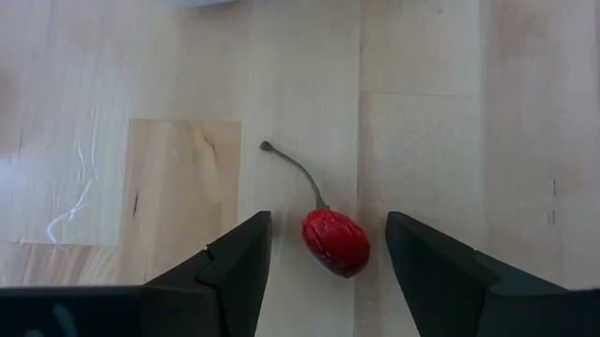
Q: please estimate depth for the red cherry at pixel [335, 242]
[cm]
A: 9.4 centimeters
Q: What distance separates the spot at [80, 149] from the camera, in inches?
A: 4.5 inches
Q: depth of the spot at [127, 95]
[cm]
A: 11.6 centimeters
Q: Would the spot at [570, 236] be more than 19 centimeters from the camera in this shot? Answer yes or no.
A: no
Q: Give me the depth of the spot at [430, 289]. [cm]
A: 7.7 centimeters
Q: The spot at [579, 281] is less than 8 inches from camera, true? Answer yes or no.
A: yes
